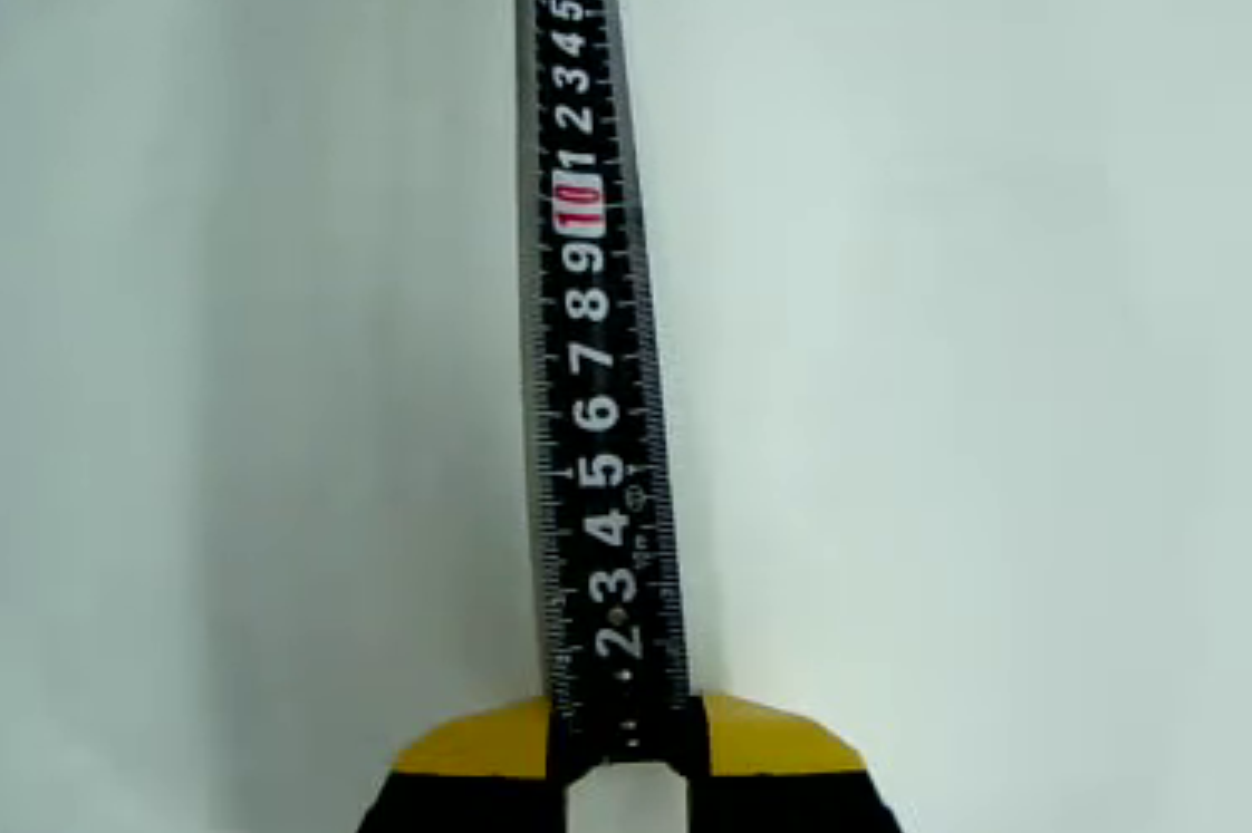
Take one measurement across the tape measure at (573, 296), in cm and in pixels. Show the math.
Real size ≈ 2.2 cm
Opposite edges: (526, 301), (650, 290)
Size in the image = √((650 − 526)² + (301 − 290)²) = 124 px
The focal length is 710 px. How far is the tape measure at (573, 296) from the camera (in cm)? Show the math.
Depth = focal length × real size ÷ size in the image = 710 × 2.2 ÷ 124 = 12.6 cm
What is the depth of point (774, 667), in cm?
12.5
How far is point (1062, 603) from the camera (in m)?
0.125
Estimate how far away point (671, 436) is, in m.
0.133
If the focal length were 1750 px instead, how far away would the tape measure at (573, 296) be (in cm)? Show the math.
Depth = focal length × real size ÷ size in the image = 1750 × 2.2 ÷ 124 = 31.0 cm
